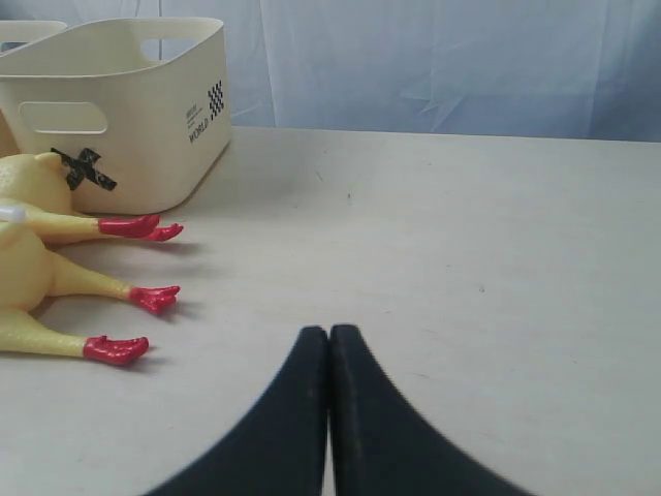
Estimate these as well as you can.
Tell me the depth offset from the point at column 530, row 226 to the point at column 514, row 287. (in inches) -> My estimate is -2.7 in.
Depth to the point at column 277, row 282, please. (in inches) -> Somewhere near 16.3 in.
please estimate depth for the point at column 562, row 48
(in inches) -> I'd say 26.1 in.
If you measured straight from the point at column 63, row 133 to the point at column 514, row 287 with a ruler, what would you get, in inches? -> 15.9 in or so.
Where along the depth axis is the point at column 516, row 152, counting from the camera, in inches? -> Looks like 23.6 in.
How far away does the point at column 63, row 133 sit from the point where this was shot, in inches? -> That's 17.9 in.
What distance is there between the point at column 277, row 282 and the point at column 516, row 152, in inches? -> Approximately 13.7 in.
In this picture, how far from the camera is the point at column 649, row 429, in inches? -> Roughly 11.6 in.
